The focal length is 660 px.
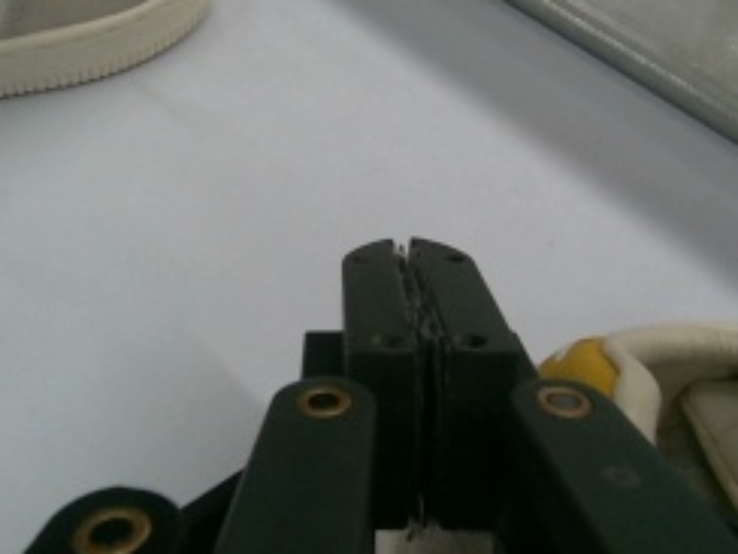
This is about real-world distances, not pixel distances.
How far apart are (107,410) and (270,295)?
4.5 centimetres

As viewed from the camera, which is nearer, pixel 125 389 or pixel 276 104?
pixel 125 389

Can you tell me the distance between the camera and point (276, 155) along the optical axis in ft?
0.602

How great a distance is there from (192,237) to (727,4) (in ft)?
0.824

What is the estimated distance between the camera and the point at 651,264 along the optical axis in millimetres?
185

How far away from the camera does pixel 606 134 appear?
21.5 cm

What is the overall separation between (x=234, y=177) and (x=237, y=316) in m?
0.044

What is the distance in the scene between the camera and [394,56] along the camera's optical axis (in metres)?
0.220

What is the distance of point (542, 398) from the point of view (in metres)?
0.069

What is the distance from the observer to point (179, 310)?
0.150m

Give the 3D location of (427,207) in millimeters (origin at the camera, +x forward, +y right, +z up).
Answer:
(183, 16, 19)

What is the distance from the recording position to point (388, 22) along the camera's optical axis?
0.758ft

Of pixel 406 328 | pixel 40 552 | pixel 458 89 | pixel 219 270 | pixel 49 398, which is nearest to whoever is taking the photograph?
pixel 40 552

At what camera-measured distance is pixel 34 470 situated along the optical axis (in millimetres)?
125

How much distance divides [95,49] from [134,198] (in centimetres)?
4.7

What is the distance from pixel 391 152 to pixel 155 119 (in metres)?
0.068

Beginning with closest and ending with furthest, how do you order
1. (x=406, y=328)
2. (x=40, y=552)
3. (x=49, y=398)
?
(x=40, y=552)
(x=406, y=328)
(x=49, y=398)

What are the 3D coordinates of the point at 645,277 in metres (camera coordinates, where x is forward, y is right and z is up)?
(0.182, 0.075, 0.000)

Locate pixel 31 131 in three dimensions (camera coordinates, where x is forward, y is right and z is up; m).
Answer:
(0.173, -0.091, 0.039)

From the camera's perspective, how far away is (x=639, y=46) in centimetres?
23.6

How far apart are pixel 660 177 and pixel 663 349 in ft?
0.440

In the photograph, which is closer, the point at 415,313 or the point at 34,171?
the point at 415,313

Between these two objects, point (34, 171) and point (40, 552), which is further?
point (34, 171)
